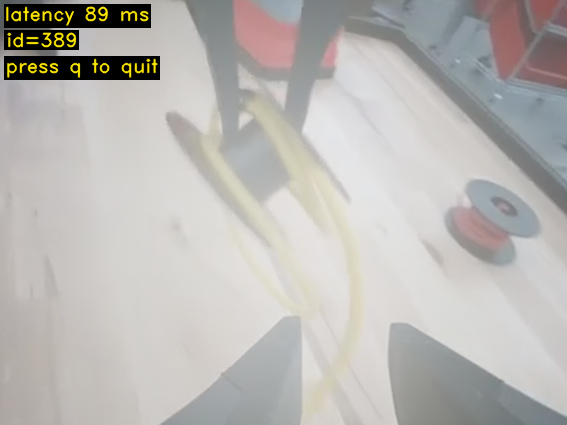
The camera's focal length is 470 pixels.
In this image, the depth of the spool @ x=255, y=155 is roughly 15.9 cm.
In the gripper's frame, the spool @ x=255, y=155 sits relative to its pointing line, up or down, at 3.3 cm up.
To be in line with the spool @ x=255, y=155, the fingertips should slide 2.7 cm left.
